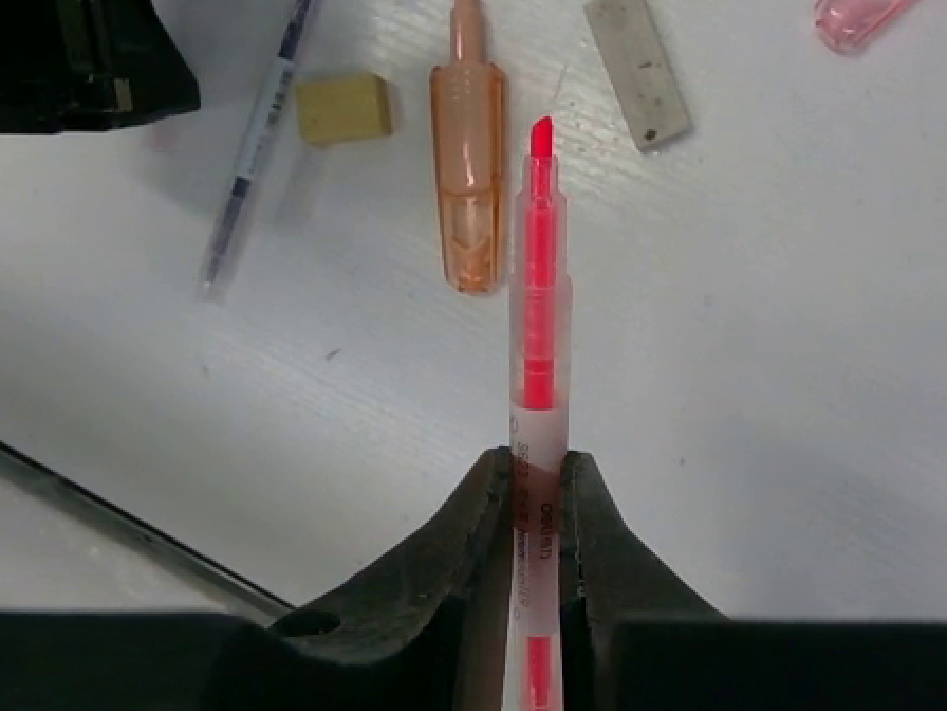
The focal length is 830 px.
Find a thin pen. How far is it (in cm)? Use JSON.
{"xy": [267, 117], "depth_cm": 32.5}
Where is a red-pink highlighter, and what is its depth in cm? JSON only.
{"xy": [542, 286], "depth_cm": 13.8}
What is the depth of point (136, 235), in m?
0.34
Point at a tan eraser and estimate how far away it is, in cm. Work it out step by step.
Location: (343, 104)
Edges: (296, 114), (390, 101)
Apparent span = sqrt((390 - 296)**2 + (114 - 101)**2) = 95 px
Physical span ~ 3.6 cm
Distance from the camera = focal length * physical span / apparent span = 830 * 3.6 / 95 = 31.5 cm
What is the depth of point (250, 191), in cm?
33.0
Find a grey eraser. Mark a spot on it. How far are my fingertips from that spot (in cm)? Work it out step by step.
Where the fingertips would meet: at (537, 471), depth ~ 14.9 cm
Grey eraser: at (637, 64), depth ~ 29.1 cm
Ahead = object depth - fingertip depth = 29.1 - 14.9 = 14.2 cm
Right of the fingertips ~ 2.9 cm
Down from the fingertips ~ -12.4 cm
Straight-line distance = sqrt(ahead**2 + right**2 + down**2) = sqrt(14.2**2 + 2.9**2 + (-12.4)**2) = 19.1 cm
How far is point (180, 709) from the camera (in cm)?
3.2
